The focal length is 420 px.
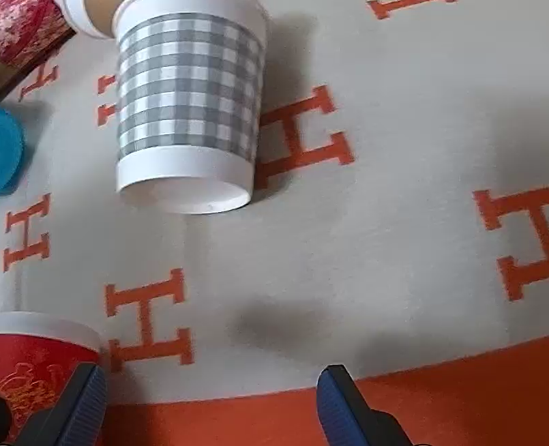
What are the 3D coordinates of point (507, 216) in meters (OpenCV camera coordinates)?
(0.092, -0.005, 0.148)

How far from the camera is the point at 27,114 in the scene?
0.28 m

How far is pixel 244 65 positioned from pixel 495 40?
0.414 ft

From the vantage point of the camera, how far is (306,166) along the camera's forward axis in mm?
183

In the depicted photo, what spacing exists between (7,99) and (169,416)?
12.03 inches

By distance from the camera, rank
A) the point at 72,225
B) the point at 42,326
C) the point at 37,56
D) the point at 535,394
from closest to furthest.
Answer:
the point at 535,394
the point at 42,326
the point at 72,225
the point at 37,56

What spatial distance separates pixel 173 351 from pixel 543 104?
7.93 inches

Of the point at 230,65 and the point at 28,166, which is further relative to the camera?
the point at 28,166

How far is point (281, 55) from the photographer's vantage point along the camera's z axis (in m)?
0.21

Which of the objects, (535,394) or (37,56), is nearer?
(535,394)

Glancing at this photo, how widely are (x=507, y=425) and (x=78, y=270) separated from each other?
21.6 cm

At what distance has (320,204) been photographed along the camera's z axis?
6.91 inches

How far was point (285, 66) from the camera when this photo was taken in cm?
20.7

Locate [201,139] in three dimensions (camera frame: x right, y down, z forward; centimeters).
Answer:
(-2.5, -3.0, 14.5)

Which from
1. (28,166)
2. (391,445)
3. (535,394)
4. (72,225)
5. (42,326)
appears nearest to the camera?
(391,445)

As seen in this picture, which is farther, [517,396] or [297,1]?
[297,1]

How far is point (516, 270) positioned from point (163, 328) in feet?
0.50

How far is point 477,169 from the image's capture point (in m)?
0.16

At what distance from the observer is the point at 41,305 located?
21.0 centimetres

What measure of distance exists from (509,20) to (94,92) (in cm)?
25.7

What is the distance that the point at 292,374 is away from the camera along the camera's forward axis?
0.507 feet

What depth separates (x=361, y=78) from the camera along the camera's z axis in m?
0.19

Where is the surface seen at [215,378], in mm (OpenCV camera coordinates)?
(-23, 64, 164)
